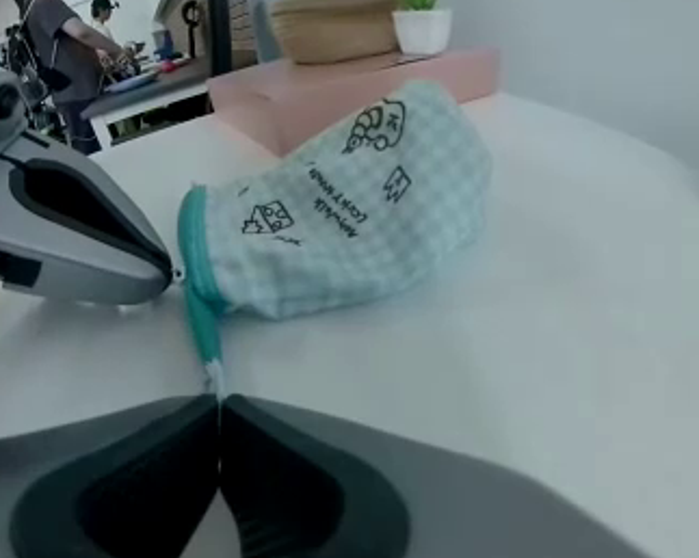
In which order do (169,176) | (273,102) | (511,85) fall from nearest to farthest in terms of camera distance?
(273,102) → (169,176) → (511,85)

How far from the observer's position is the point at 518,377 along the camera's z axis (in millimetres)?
132

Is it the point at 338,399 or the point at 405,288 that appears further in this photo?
the point at 405,288

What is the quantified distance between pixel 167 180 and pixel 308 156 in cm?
16.1

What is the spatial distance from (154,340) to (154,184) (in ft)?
0.644

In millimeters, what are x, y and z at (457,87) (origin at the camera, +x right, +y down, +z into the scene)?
(139, -215, 360)

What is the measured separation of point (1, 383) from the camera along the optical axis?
107 mm

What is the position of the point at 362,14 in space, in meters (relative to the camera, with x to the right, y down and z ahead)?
(0.035, -0.290, 0.310)

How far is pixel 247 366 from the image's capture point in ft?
0.439

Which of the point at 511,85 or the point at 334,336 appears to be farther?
the point at 511,85

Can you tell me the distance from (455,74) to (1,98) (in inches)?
16.42

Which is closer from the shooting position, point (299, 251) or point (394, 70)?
point (299, 251)

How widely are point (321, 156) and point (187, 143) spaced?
247 mm

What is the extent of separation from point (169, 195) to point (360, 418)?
0.235 meters

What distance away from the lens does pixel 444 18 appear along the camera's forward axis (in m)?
0.298

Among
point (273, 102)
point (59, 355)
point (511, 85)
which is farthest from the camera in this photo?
point (511, 85)

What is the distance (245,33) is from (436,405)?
1788mm

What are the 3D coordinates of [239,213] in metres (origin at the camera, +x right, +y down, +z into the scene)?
(-0.066, -0.040, 0.189)

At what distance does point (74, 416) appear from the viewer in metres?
0.106

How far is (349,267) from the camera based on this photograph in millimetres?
157

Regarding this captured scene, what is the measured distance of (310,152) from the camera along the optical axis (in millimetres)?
209

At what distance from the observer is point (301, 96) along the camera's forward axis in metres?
0.257

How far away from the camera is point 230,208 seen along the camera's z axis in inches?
7.56
